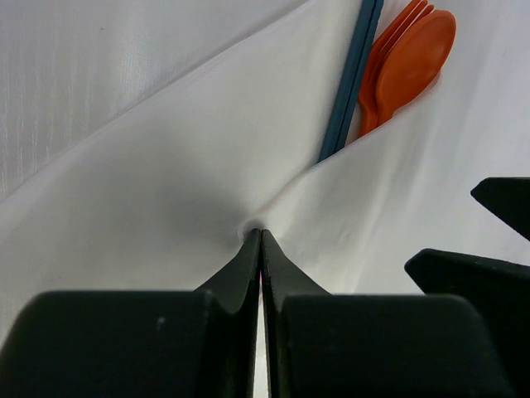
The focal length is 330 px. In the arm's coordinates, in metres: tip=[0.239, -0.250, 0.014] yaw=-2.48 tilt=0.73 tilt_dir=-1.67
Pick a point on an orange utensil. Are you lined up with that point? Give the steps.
Orange utensil: pixel (407, 16)
Spot straight below the gripper: (253, 236)
Offset right in the picture ≈ 0.074 m
Offset up in the picture ≈ 0.097 m
Picture right, in the arm's axes = (cos(yaw), sin(yaw)) = (cos(-2.48), sin(-2.48)) = (-0.789, -0.614)
Picture up, in the arm's axes = (-sin(yaw), cos(yaw)) = (0.614, -0.789)
Move = offset right × picture right + offset up × picture up = 0.074 × (-0.789, -0.614) + 0.097 × (0.614, -0.789) = (0.001, -0.122) m
Target = tip + move = (0.239, -0.250) + (0.001, -0.122) = (0.240, -0.372) m
Length of the move = √(0.001² + (-0.122)²) = 0.122 m
Lined up (within 0.02 m)? 0.122 ≥ 0.02, so no
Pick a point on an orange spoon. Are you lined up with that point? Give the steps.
Orange spoon: pixel (416, 58)
Spot straight below the gripper: (253, 236)
Offset right in the picture ≈ 0.079 m
Offset up in the picture ≈ 0.079 m
Picture right, in the arm's axes = (cos(yaw), sin(yaw)) = (cos(-2.48), sin(-2.48)) = (-0.789, -0.614)
Picture up, in the arm's axes = (-sin(yaw), cos(yaw)) = (0.614, -0.789)
Move = offset right × picture right + offset up × picture up = 0.079 × (-0.789, -0.614) + 0.079 × (0.614, -0.789) = (-0.014, -0.111) m
Target = tip + move = (0.239, -0.250) + (-0.014, -0.111) = (0.225, -0.361) m
Length of the move = √((-0.014)² + (-0.111)²) = 0.112 m
Lined up (within 0.02 m)? 0.112 ≥ 0.02, so no
